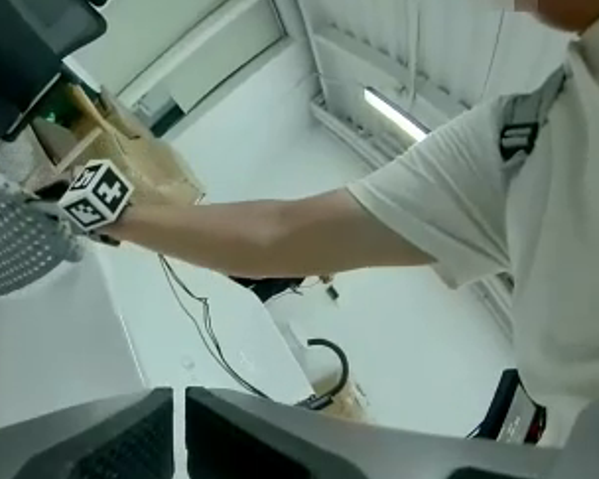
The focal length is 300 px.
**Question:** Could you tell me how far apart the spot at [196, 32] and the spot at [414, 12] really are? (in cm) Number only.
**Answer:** 204.0

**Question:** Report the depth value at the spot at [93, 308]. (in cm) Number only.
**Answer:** 47.5

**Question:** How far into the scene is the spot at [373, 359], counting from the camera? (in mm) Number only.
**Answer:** 3565

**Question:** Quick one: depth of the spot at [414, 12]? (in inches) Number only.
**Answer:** 77.5

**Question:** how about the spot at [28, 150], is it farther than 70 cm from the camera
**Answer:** Yes.

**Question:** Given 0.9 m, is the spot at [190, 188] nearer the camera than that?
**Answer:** No.

